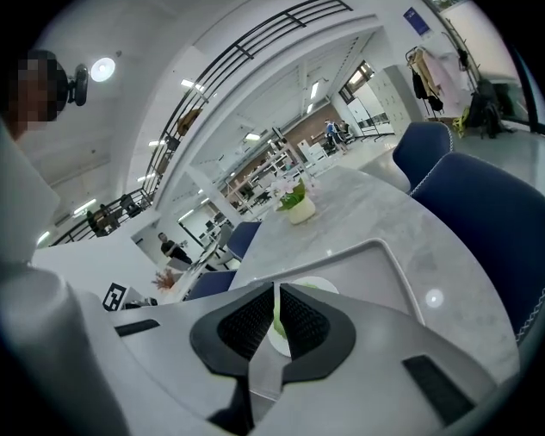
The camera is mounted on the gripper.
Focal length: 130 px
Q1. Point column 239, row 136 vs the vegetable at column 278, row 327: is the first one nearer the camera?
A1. Nope.

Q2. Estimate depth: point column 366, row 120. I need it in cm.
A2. 342.3 cm.

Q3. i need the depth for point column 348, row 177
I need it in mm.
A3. 559 mm.

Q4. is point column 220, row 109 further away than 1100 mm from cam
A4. Yep.

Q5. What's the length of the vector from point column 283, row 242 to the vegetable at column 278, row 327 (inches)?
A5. 13.5 in.

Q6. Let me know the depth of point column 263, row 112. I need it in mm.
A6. 3315 mm.

